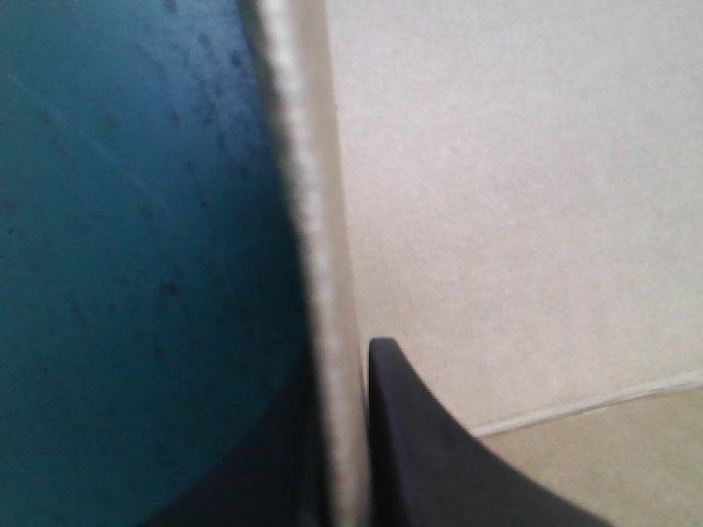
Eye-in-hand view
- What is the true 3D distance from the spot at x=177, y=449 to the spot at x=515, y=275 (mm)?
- ~120mm
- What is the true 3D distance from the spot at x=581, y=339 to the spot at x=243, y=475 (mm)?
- ~140mm
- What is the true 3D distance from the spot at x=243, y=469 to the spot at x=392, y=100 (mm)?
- ~116mm
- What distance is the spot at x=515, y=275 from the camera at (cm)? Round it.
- ~17cm
